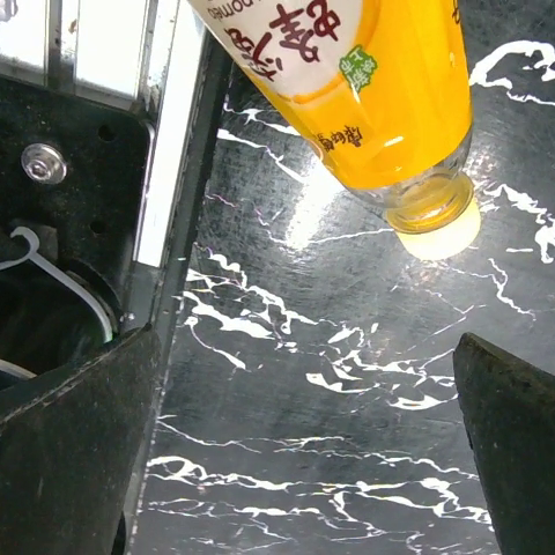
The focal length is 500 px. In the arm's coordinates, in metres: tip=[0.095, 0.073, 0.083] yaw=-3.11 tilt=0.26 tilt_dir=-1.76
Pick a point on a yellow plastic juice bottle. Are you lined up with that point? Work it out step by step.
Yellow plastic juice bottle: at (354, 63)
Where the gripper would land: (296, 227)
Gap right in the image ≈ 0.012 m
Gap up in the image ≈ 0.078 m
Image right, in the arm's axes = (cos(yaw), sin(yaw)) = (cos(-3.11), sin(-3.11)) = (-1.000, -0.032)
Image up, in the arm's axes = (-sin(yaw), cos(yaw)) = (0.032, -1.000)
Move = gap right × image right + gap up × image up = 0.012 × (-1.000, -0.032) + 0.078 × (0.032, -1.000) = (-0.010, -0.078) m
Goal = tip + move = (0.095, 0.073) + (-0.010, -0.078) = (0.085, -0.005) m
Length of the move = √((-0.010)² + (-0.078)²) = 0.079 m
Lined up (within 0.02 m)? 0.079 ≥ 0.02, so no
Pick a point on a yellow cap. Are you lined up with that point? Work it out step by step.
Yellow cap: at (439, 243)
Where the gripper would land: (296, 227)
Gap right in the image ≈ 0.047 m
Gap up in the image ≈ 0.015 m (measured parallel to the ground, though from here the point appears below the landing spot)
Image right, in the arm's axes = (cos(yaw), sin(yaw)) = (cos(-3.11), sin(-3.11)) = (-1.000, -0.032)
Image up, in the arm's axes = (-sin(yaw), cos(yaw)) = (0.032, -1.000)
Move = gap right × image right + gap up × image up = 0.047 × (-1.000, -0.032) + 0.015 × (0.032, -1.000) = (-0.047, -0.017) m
Goal = tip + move = (0.095, 0.073) + (-0.047, -0.017) = (0.048, 0.056) m
Length of the move = √((-0.047)² + (-0.017)²) = 0.050 m
Lined up (within 0.02 m)? 0.050 ≥ 0.02, so no
